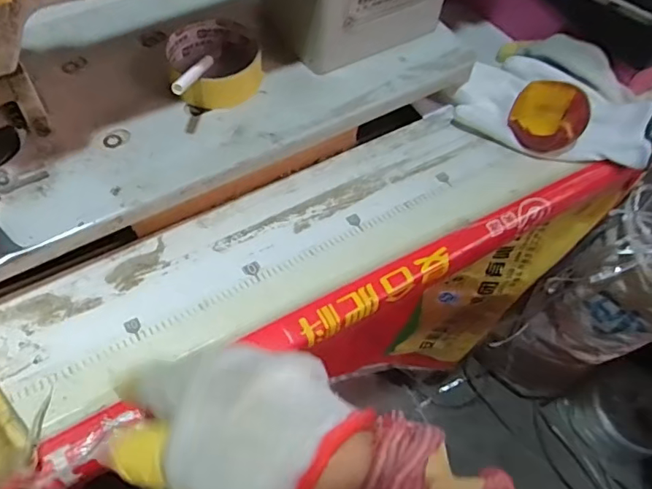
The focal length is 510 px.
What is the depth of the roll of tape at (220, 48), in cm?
43.8
